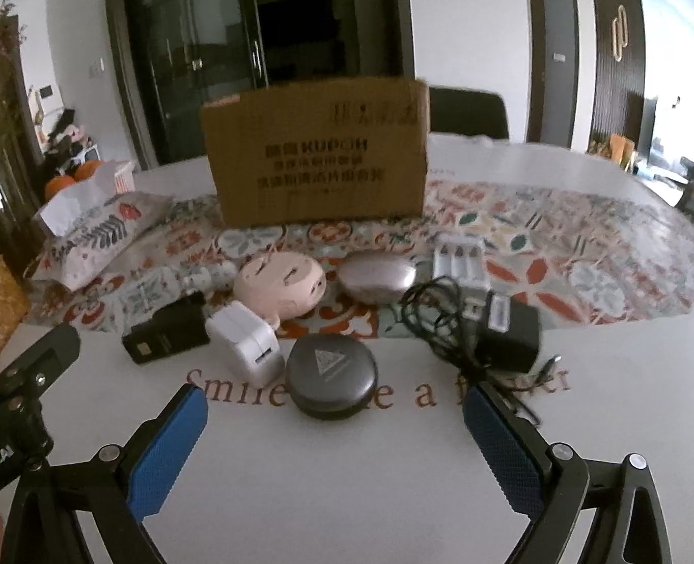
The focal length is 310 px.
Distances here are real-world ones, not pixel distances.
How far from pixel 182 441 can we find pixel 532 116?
13.171 feet

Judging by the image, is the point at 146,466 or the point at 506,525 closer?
the point at 146,466

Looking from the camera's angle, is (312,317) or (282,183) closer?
(312,317)

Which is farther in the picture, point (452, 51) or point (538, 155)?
point (452, 51)

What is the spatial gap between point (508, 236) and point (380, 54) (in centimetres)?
151.2

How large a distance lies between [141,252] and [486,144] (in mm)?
681

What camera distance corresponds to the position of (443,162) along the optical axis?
494 mm

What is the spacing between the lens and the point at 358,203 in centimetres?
32.2

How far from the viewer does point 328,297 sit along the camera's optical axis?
253 mm

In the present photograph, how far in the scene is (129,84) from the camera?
1.167 meters

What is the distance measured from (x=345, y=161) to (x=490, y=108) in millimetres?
713

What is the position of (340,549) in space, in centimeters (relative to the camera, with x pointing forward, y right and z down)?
(11.2, -0.1, 13.0)

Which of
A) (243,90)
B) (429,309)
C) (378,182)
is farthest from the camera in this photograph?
(243,90)

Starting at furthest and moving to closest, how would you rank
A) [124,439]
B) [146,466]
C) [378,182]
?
[378,182], [124,439], [146,466]

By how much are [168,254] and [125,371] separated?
0.169 meters

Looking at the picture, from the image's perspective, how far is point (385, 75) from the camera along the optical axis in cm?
138.8

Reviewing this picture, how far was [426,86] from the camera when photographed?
0.789ft

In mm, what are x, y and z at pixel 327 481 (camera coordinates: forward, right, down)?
(142, -10, 105)

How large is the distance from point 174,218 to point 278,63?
1400 millimetres

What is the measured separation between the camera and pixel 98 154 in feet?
4.496

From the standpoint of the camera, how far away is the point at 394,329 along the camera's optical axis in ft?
0.726

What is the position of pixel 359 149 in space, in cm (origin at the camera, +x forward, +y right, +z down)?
(28.1, 1.3, -12.7)

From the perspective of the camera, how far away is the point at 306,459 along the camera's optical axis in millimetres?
152
